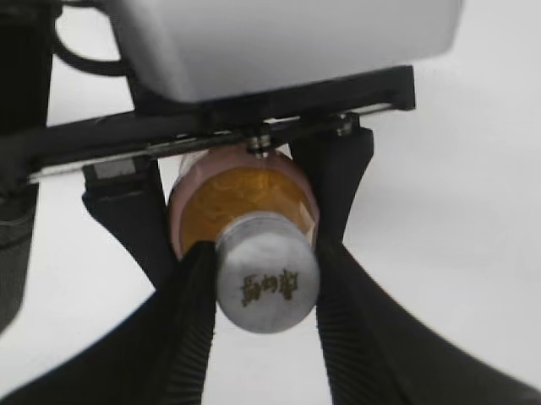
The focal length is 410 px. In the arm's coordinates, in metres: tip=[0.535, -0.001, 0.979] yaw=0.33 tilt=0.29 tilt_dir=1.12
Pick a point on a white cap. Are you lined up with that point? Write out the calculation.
White cap: at (266, 283)
Spot straight below the gripper: (268, 274)
Offset right in the picture ~ -0.004 m
Offset up in the picture ~ 0.004 m
Picture right, in the arm's axes = (cos(yaw), sin(yaw)) = (cos(0.33), sin(0.33)) = (0.946, 0.324)
Picture up, in the arm's axes = (-sin(yaw), cos(yaw)) = (-0.324, 0.946)
Move = offset right * picture right + offset up * picture up = -0.004 * (0.946, 0.324) + 0.004 * (-0.324, 0.946) = (-0.005, 0.002) m
Goal = tip + move = (0.535, -0.001) + (-0.005, 0.002) = (0.530, 0.001) m
Distance to move = sqrt((-0.005)**2 + 0.002**2) = 0.005 m
Lined up (within 0.02 m)? 0.005 < 0.02, so yes
